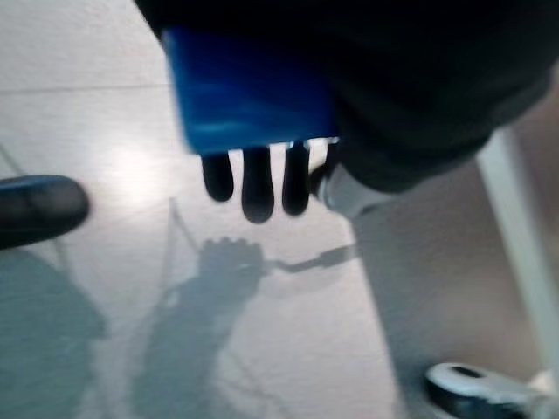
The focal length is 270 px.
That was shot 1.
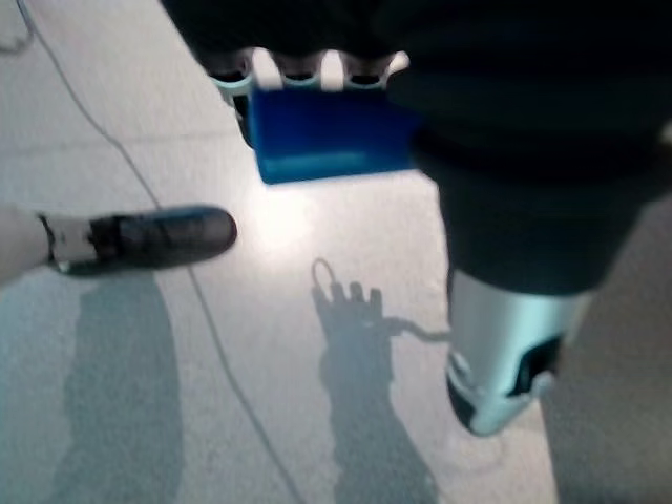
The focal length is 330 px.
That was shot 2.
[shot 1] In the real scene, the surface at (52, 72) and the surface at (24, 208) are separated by 18 cm, point to point.
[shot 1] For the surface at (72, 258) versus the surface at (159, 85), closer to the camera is the surface at (72, 258).
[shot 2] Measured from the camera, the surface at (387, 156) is 11 cm away.
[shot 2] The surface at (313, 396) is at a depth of 38 cm.
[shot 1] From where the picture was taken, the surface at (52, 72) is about 34 cm away.
